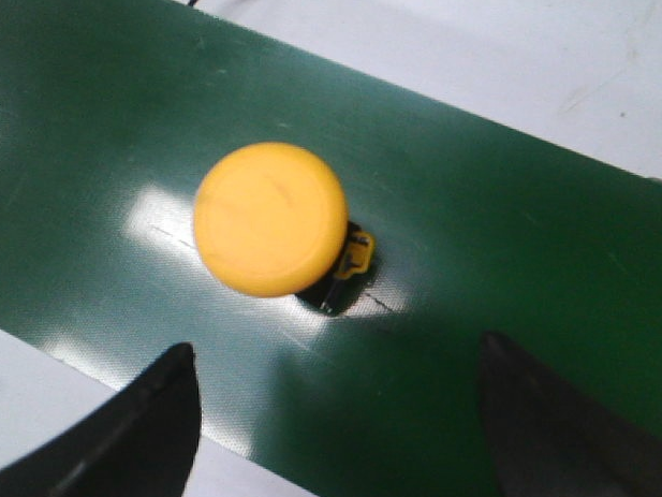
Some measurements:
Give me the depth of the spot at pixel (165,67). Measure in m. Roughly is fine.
The estimated depth of the spot at pixel (165,67) from the camera is 0.21 meters.
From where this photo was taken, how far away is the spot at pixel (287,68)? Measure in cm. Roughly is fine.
In camera coordinates, the spot at pixel (287,68) has a depth of 21 centimeters.
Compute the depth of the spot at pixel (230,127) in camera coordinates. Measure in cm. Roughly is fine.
The camera is separated from the spot at pixel (230,127) by 21 centimeters.
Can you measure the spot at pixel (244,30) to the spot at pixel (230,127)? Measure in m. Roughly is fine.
The distance from the spot at pixel (244,30) to the spot at pixel (230,127) is 0.04 meters.
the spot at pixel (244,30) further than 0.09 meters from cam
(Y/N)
Y
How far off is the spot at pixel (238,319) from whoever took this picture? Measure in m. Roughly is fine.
Looking through the camera, the spot at pixel (238,319) is about 0.19 meters away.
